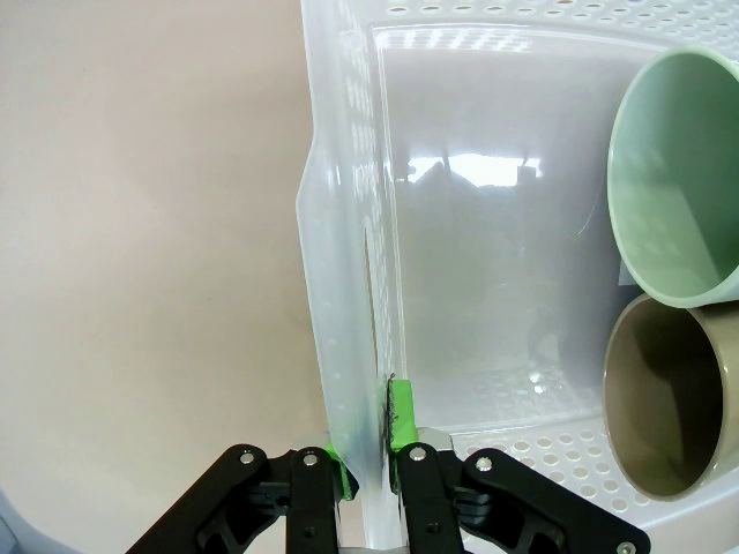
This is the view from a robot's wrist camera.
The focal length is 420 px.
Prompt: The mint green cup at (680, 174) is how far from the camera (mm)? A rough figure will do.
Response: approx. 144 mm

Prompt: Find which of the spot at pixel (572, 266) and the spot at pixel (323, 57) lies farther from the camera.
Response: the spot at pixel (572, 266)

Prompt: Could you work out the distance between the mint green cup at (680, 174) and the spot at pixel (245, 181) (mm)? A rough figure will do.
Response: approx. 195 mm

